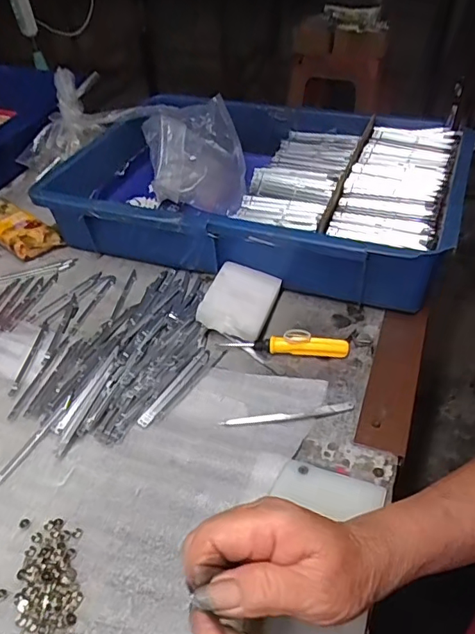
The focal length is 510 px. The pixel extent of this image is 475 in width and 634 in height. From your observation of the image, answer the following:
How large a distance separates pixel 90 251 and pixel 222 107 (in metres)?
0.248

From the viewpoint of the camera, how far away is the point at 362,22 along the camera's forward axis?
1.387 meters

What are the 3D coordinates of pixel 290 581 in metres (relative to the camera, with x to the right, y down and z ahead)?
(0.024, 0.120, 0.224)

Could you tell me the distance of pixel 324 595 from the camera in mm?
225

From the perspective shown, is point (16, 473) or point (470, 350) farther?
point (470, 350)

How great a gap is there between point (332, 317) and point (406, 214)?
4.67 inches

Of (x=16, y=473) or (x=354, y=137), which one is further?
(x=354, y=137)

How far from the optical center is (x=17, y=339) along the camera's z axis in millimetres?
481

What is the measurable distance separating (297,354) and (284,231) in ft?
0.357

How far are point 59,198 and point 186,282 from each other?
152 mm

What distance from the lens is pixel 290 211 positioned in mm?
532

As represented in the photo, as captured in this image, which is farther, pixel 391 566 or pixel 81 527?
pixel 81 527

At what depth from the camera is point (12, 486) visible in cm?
36.8

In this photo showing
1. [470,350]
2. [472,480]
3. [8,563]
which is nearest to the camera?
[472,480]

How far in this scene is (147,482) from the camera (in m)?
0.360

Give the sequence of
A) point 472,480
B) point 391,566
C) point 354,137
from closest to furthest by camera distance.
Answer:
point 391,566 < point 472,480 < point 354,137

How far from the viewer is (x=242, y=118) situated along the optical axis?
668 mm

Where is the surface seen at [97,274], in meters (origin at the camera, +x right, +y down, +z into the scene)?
(-0.149, -0.044, 0.546)

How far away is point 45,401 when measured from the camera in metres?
0.421

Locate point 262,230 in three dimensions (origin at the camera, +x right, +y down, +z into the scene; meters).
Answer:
(0.022, -0.077, 0.457)

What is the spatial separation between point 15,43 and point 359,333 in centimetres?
182.6

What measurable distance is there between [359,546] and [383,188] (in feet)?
1.199

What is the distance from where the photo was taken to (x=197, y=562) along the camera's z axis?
23.1cm
